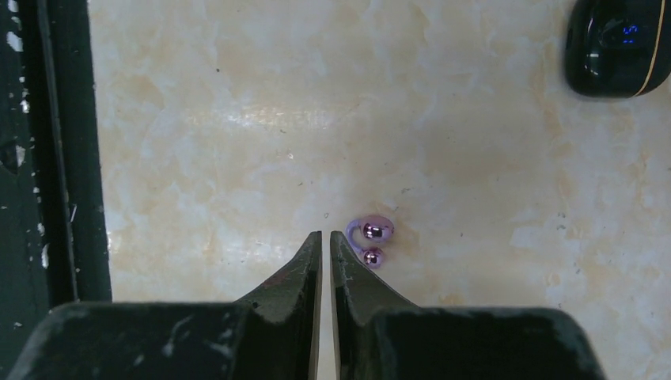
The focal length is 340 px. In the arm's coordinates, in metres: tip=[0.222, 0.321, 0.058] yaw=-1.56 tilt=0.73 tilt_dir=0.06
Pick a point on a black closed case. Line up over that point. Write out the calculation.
Black closed case: at (619, 43)
Spot straight below the gripper: (331, 217)
Gap right in the picture ~ 0.129 m
Gap up in the picture ~ 0.087 m
Picture right, in the arm's axes = (cos(yaw), sin(yaw)) = (cos(-1.56), sin(-1.56)) = (0.011, -1.000)
Picture up, in the arm's axes = (-sin(yaw), cos(yaw)) = (1.000, 0.011)
Move = gap right * picture right + gap up * picture up = 0.129 * (0.011, -1.000) + 0.087 * (1.000, 0.011) = (0.088, -0.128) m
New position = tip + move = (0.222, 0.321) + (0.088, -0.128) = (0.310, 0.193) m
Length of the move = sqrt(0.088**2 + (-0.128)**2) = 0.155 m
Lined up before the move (within 0.02 m)? 0.155 >= 0.02, so no
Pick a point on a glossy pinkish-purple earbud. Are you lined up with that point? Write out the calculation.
Glossy pinkish-purple earbud: at (372, 235)
Spot straight below the gripper: (331, 217)
Gap right in the picture ~ 0.023 m
Gap up in the picture ~ -0.009 m
Picture right, in the arm's axes = (cos(yaw), sin(yaw)) = (cos(-1.56), sin(-1.56)) = (0.011, -1.000)
Picture up, in the arm's axes = (-sin(yaw), cos(yaw)) = (1.000, 0.011)
Move = gap right * picture right + gap up * picture up = 0.023 * (0.011, -1.000) + (-0.009) * (1.000, 0.011) = (-0.009, -0.023) m
New position = tip + move = (0.222, 0.321) + (-0.009, -0.023) = (0.213, 0.298) m
Length of the move = sqrt((-0.009)**2 + (-0.023)**2) = 0.025 m
Lined up (within 0.02 m)? 0.025 >= 0.02, so no
